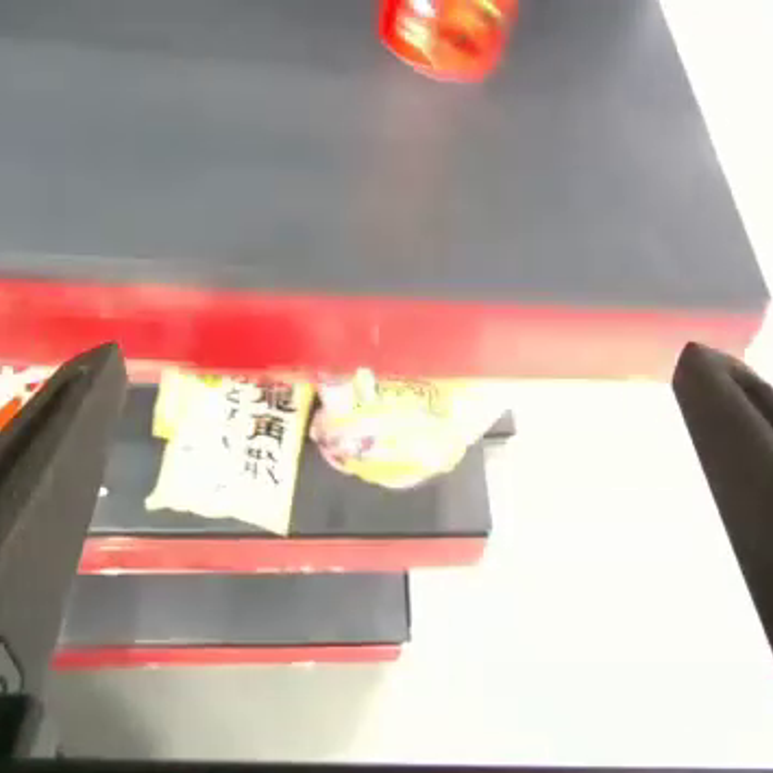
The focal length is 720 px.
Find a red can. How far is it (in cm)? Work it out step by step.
Pixel: (447, 33)
Endpoints: (382, 41), (506, 41)
Apparent size = 506 − 382 = 124 px
Real size ≈ 6.5 cm
Depth = focal length × real size ÷ apparent size = 720 × 6.5 ÷ 124 = 37.7 cm
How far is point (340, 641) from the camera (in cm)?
104.1
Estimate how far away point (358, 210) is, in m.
0.333
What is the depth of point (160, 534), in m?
0.668
